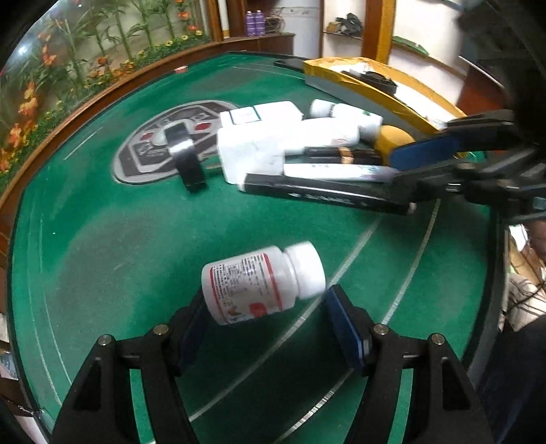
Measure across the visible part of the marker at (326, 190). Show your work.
Actual size ≈ 1.6 cm
Edges: (325, 202), (328, 181)
Size in the image = √((328 − 325)² + (202 − 181)²) = 21 px
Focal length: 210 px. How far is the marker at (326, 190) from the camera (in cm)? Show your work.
Depth = focal length × actual size / size in the image = 210 × 1.6 / 21 = 16.0 cm
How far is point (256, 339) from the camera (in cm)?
11.3
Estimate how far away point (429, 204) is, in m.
0.16
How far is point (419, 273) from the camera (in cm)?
12.7
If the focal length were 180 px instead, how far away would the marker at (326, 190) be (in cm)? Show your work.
Depth = focal length × actual size / size in the image = 180 × 1.6 / 21 = 13.7 cm
